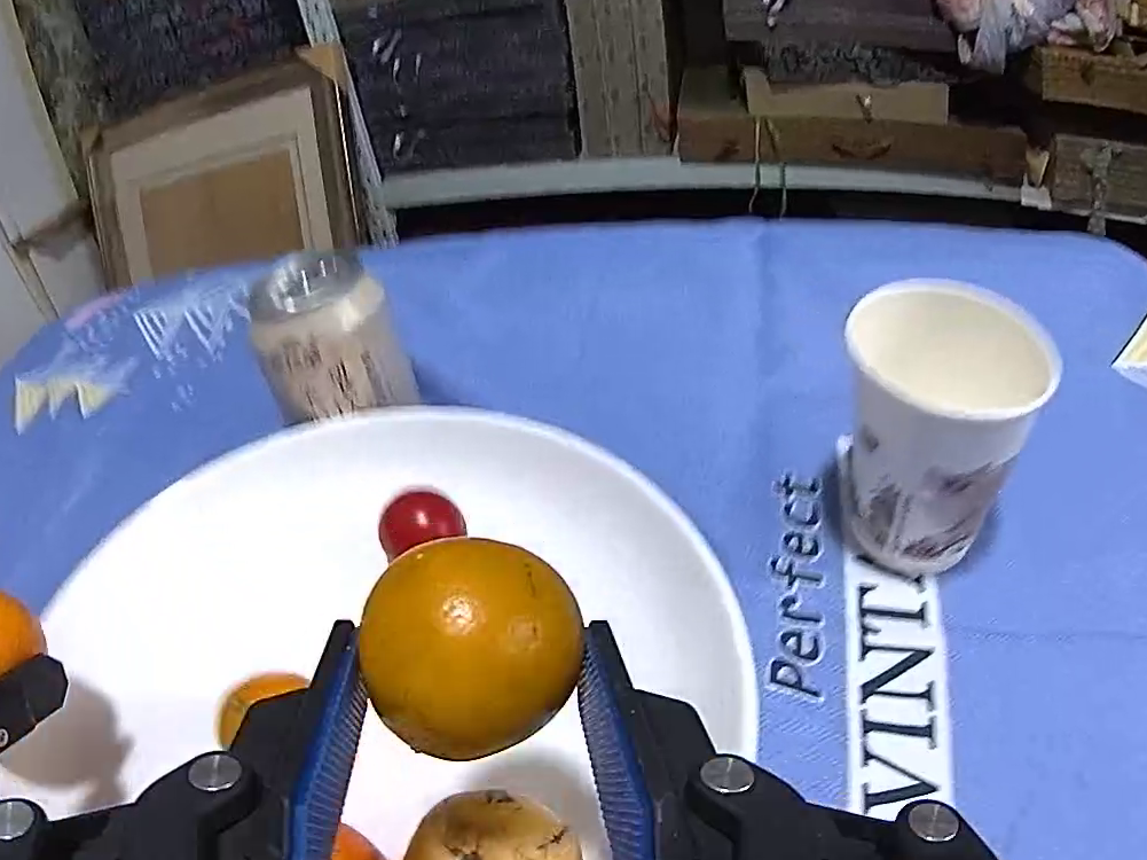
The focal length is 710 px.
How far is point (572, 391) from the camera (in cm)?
33.3
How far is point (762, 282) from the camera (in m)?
0.362
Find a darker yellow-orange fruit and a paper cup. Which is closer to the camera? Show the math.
Darker yellow-orange fruit: at (471, 645), depth ≈ 10.1 cm
Paper cup: at (941, 438), depth ≈ 17.0 cm
Compare the depths: 10.1 < 17.0
Answer: darker yellow-orange fruit
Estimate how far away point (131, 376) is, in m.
0.451
